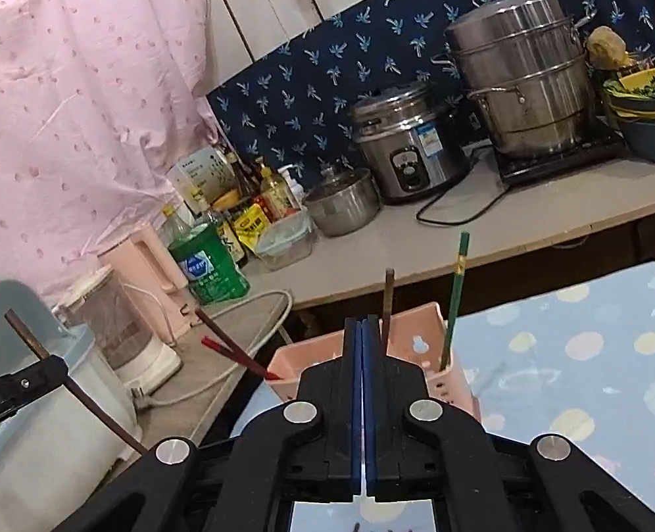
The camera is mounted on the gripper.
- Could you estimate how far the surface at column 322, row 66 is from the camera? Answer in a sentence.
- The camera is 110.2cm from the surface at column 322, row 66.
- Tell me how far into the scene the surface at column 106, row 89 sits, measured from the camera. Answer in a sentence.
- The depth is 94.5cm.
- Distance from the surface at column 563, row 8 to the surface at column 153, row 394? Tell me briefly.
- Around 106.0cm, point to point.
